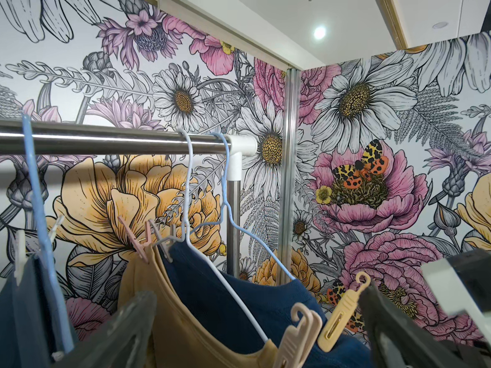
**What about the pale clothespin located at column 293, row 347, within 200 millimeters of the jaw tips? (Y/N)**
Y

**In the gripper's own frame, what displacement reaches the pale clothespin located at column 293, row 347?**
right: 23 millimeters, then down: 75 millimeters, then forward: 20 millimeters

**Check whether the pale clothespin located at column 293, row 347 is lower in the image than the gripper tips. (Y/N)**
Y

